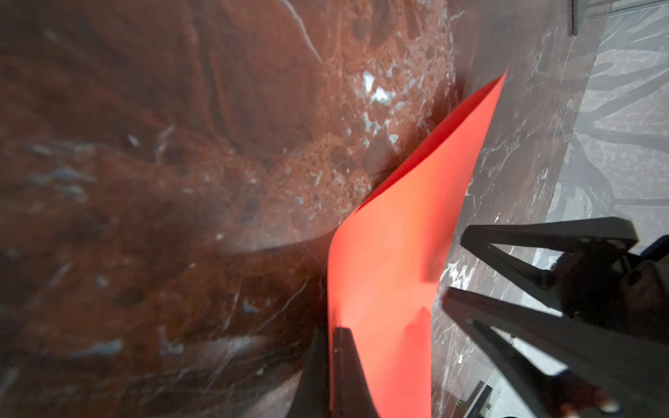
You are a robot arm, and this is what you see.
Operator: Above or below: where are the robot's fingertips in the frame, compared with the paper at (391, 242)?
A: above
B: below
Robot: B
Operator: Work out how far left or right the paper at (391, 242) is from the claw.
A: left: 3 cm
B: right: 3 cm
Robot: B
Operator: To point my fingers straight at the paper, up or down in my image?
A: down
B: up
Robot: B
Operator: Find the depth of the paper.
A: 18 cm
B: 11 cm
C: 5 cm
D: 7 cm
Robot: B
